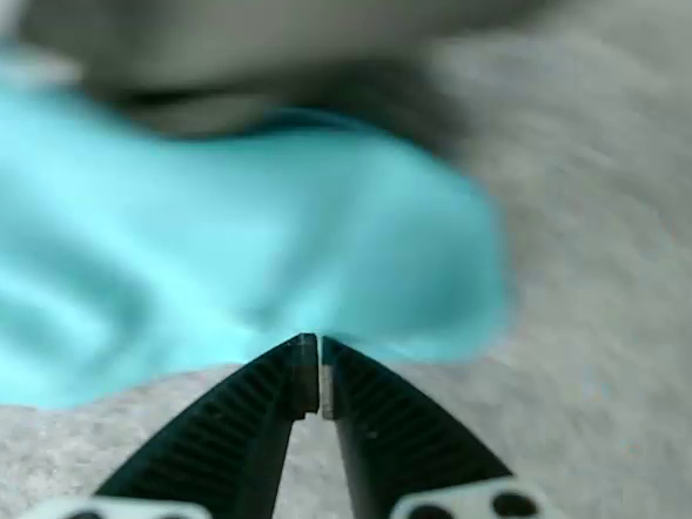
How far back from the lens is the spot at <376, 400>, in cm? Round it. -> 11 cm
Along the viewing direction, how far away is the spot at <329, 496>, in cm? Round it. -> 20 cm
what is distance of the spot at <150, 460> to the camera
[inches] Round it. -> 3 in
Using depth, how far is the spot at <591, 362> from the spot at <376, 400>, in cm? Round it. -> 10 cm
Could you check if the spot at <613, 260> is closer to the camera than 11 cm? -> No
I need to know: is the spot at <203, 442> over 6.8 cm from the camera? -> Yes
